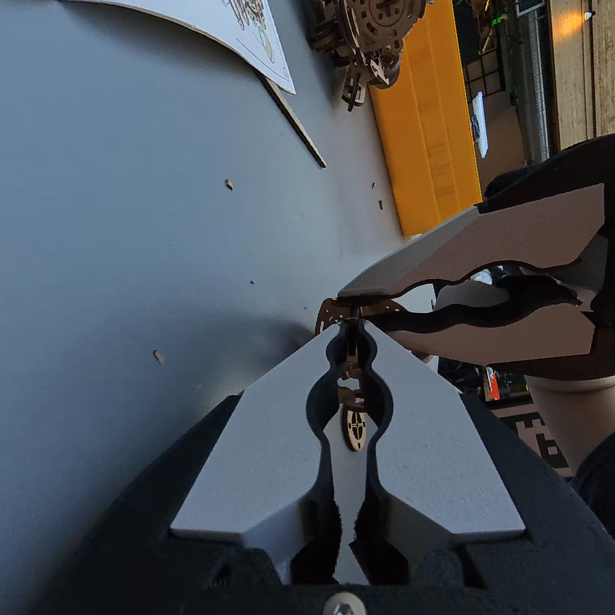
What's the distance between the spot at pixel (259, 102) and the built model at (372, 4)?
a. 28 centimeters
b. 89 centimeters
c. 15 centimeters
d. 50 centimeters
=> c.
Is the spot at pixel (346, 449) at less than 30 centimeters from the camera?
a. Yes
b. No
=> a.
Distance of the spot at pixel (99, 529) relative to the spot at pixel (279, 421)?
a. 8 centimeters
b. 4 centimeters
=> b.
What's the spatial distance between the spot at pixel (119, 106) and the spot at pixel (346, 449)?
a. 17 centimeters
b. 9 centimeters
c. 3 centimeters
d. 5 centimeters
=> a.
The built model at (372, 4) or the spot at pixel (119, 547): which one is nearer the camera?
a. the built model at (372, 4)
b. the spot at pixel (119, 547)
=> b.
I'd like the distance from the camera to the spot at pixel (119, 106).
a. 24 centimeters
b. 3 centimeters
c. 11 centimeters
d. 5 centimeters
=> c.
Give an estimate of the distance between the spot at pixel (263, 30) and the spot at pixel (119, 547).
a. 39 centimeters
b. 23 centimeters
=> b.
Say the depth of the spot at pixel (279, 421).
a. 14 centimeters
b. 9 centimeters
=> b.
